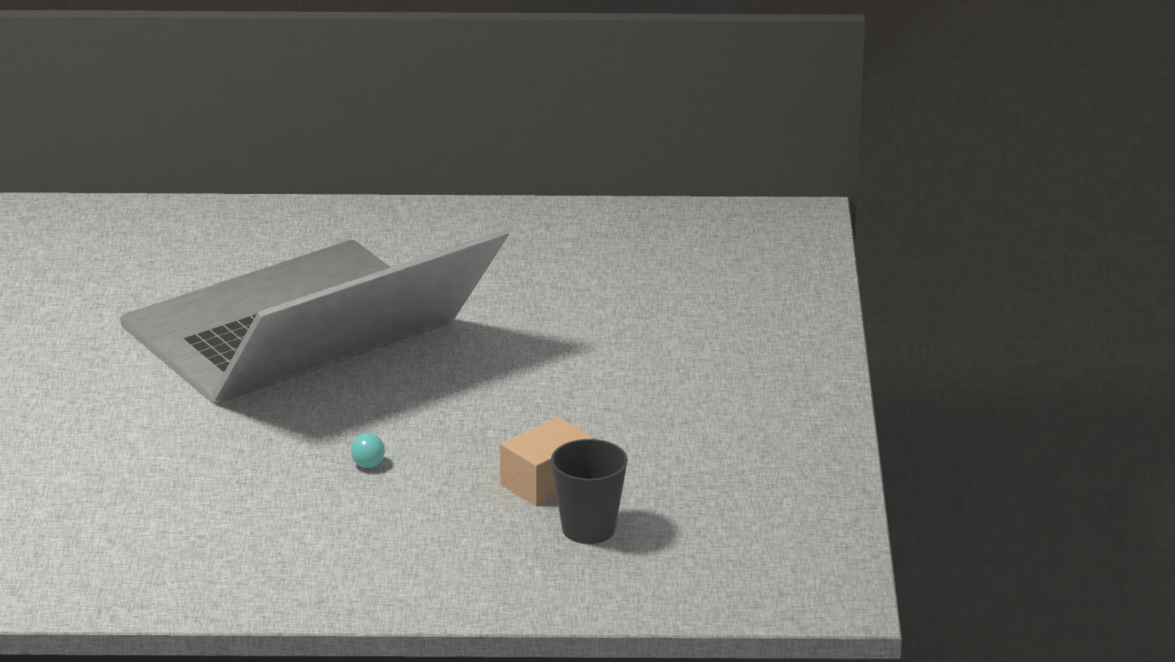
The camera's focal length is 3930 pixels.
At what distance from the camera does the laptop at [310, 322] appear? 4.54 metres.
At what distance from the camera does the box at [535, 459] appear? 4.42 metres.
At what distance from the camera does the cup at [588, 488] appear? 4.32 metres.
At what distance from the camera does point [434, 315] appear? 4.74 metres.
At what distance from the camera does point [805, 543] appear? 4.38 metres.
